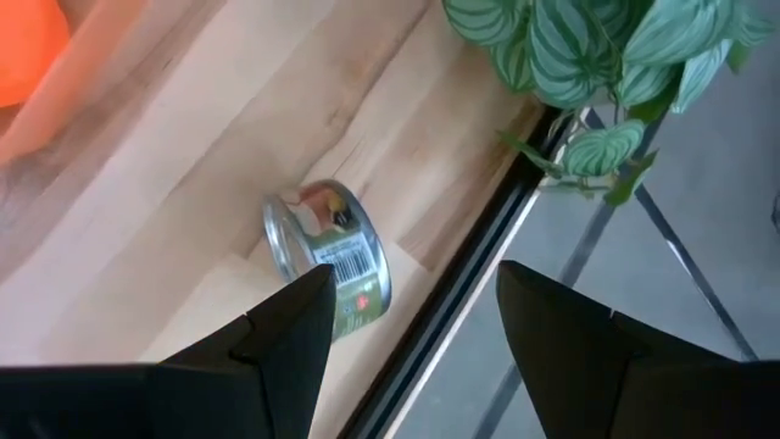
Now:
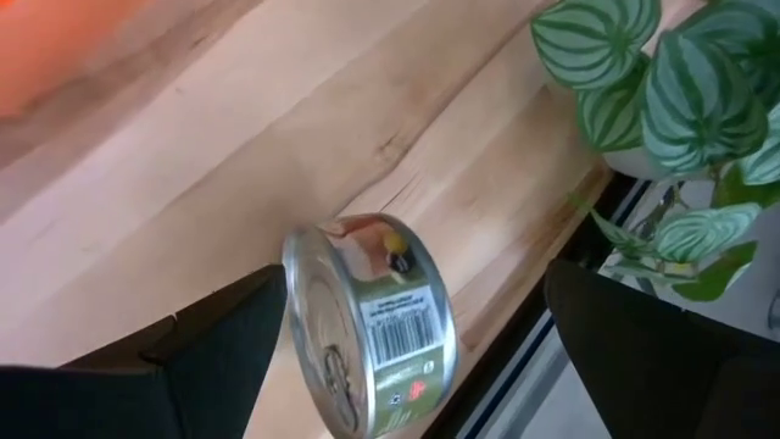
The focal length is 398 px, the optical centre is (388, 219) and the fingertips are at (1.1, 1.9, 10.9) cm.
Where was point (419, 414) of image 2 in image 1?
[371, 317]
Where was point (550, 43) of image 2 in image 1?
[457, 9]
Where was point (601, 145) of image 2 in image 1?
[517, 87]
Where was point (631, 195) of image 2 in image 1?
[557, 124]
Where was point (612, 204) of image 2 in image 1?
[543, 134]
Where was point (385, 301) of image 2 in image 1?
[331, 247]
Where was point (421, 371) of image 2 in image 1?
[362, 290]
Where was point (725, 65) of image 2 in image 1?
[587, 12]
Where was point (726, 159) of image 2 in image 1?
[607, 86]
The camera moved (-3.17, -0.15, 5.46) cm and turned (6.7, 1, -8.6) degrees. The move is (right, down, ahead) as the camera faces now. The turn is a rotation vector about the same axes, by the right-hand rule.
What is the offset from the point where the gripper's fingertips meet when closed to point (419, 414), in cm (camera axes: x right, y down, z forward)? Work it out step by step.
In image 1: (371, 317)
Lens distortion: small
Without the rotation = (371, 317) rotated by (-6.7, -1, 8.6) degrees = (345, 364)
Disparity in x = 345 - 419 = -74 px
Pixels from centre = 345 - 388 = -43 px
Depth = (focal length × move right - pixels from centre × move ahead) / disparity = (398 × (-3.17) - (-43) × 5.46) / (-74) = (-1261.66 - (-234.78)) / (-74) = -1026.88 / (-74) = 13.9 cm
Right of the camera = (x - centre x) × depth / focal length = (419 - 388) × 13.9 / 398 = 1.1 cm
Down from the camera = (y - centre y) × depth / focal length = (414 - 219) × 13.9 / 398 = 6.8 cm
Offset = (right, down, depth) - fingertips = (1.1, 6.8, 13.9) - (1.1, 1.9, 10.9) = (0.0, 4.9, 3.0) cm
Would closing now pinch that exact spot? no
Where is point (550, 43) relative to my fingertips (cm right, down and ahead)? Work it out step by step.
In image 1: (457, 9)
Lens distortion: small
Without the rotation = (457, 9) rotated by (-6.7, -1, 8.6) degrees = (472, 77)
Disparity in x = 472 - 550 = -78 px
Pixels from centre = 472 - 388 = 84 px
Depth = (focal length × move right - pixels from centre × move ahead) / disparity = (398 × (-3.17) - 84 × 5.46) / (-78) = (-1261.66 - 458.64) / (-78) = -1720.3 / (-78) = 22.1 cm
Right of the camera ≈ 9.1 cm
Down from the camera ≈ -9.9 cm
Offset = (right, down, depth) - fingertips = (9.1, -9.9, 22.1) - (1.1, 1.9, 10.9) = (8.0, -11.8, 11.2) cm
Would closing now pinch that exact spot? no
